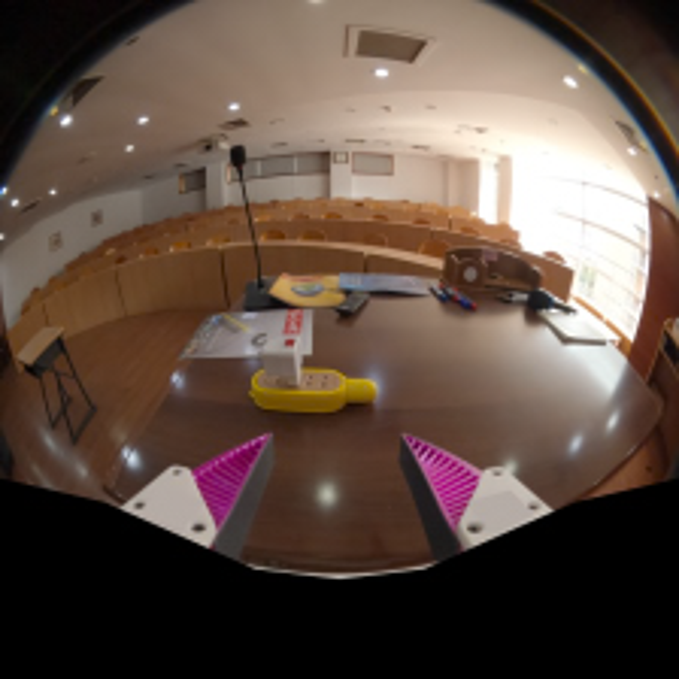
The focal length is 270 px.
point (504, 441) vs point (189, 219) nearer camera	point (504, 441)
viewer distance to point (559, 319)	0.63m
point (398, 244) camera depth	3.10m
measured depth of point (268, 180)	6.13m
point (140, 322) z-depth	2.70m
